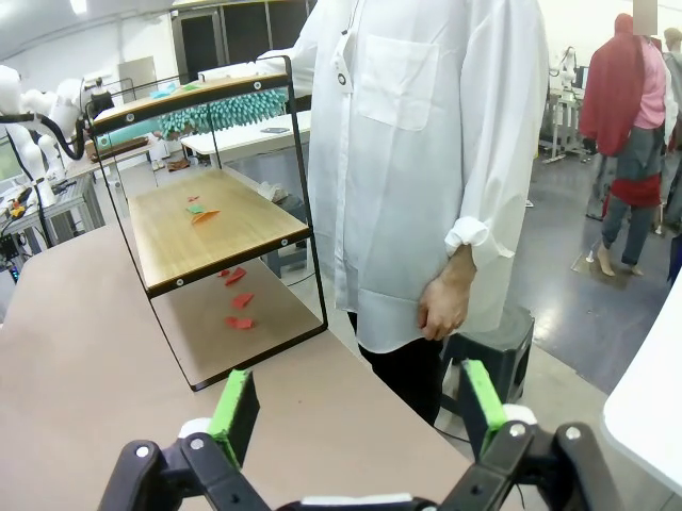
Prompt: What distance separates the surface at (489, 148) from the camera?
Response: 452 millimetres

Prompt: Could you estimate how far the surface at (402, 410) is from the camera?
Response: 409 millimetres

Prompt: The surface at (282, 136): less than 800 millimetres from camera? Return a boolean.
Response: False

